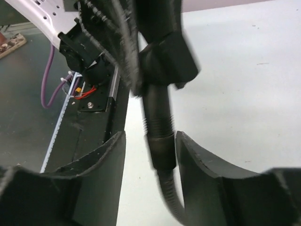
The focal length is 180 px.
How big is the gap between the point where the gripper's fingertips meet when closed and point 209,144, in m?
0.232

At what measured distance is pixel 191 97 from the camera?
41.2cm

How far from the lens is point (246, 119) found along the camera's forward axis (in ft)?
1.188

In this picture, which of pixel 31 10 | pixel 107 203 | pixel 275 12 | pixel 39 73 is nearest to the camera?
pixel 107 203

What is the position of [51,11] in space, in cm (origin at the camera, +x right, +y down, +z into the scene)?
(-19.6, -19.9, 35.4)

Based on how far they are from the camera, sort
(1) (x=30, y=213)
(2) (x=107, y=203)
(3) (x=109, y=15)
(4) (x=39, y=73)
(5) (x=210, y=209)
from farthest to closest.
(4) (x=39, y=73) → (3) (x=109, y=15) → (2) (x=107, y=203) → (5) (x=210, y=209) → (1) (x=30, y=213)

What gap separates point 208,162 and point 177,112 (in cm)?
31.7

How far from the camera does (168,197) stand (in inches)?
5.48

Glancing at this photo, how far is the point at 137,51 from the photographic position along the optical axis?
0.109 m

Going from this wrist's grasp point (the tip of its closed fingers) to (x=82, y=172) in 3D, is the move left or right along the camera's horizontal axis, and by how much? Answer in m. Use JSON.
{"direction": "left", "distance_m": 0.026}

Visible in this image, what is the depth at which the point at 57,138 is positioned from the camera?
420 millimetres

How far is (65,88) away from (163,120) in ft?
1.489

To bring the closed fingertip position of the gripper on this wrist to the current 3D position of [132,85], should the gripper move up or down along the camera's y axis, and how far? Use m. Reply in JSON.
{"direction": "up", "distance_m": 0.035}

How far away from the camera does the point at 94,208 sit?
2.81 inches

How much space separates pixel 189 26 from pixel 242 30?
0.146m

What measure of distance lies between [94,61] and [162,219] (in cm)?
34.2

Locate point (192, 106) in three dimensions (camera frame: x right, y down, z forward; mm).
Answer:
(85, -17, 399)

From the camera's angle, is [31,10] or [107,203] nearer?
[107,203]

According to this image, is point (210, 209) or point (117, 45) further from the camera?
point (117, 45)

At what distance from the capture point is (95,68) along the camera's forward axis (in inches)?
16.91

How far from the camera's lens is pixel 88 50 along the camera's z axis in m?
0.387

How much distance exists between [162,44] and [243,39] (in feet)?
1.545

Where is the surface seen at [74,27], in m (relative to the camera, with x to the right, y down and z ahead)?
(-0.159, -0.176, 0.373)

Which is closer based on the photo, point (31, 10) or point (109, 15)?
point (109, 15)

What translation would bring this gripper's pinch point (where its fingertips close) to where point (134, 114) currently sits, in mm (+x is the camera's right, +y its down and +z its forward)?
(-41, -17, 270)

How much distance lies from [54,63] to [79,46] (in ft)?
0.874

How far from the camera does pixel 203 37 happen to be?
1.659ft
